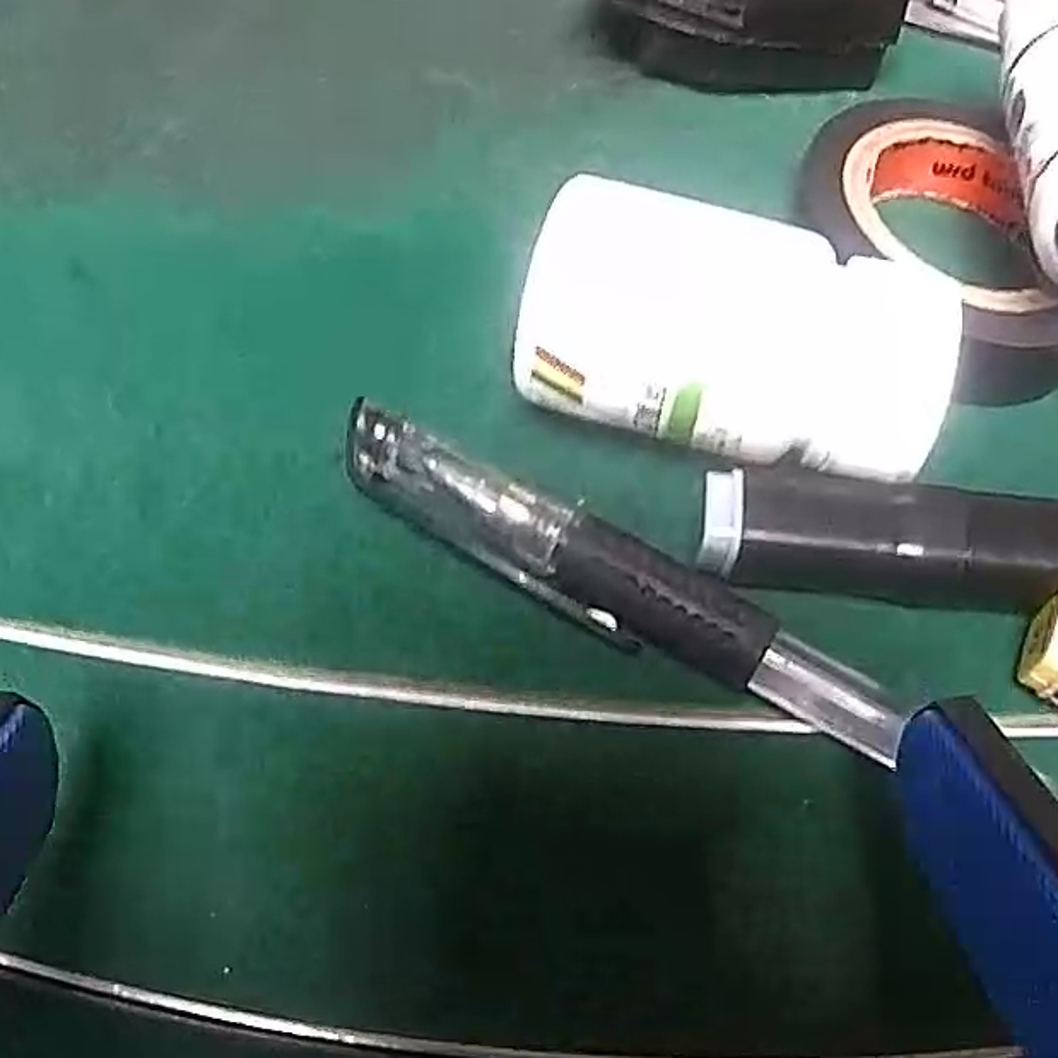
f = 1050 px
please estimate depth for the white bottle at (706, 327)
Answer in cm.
Roughly 12.9 cm

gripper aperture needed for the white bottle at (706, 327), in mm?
Roughly 32 mm

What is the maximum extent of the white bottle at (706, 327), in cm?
Roughly 5.6 cm

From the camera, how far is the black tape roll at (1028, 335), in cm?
Roughly 14.4 cm

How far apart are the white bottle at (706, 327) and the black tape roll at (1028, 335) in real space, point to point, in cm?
Roughly 5.7 cm

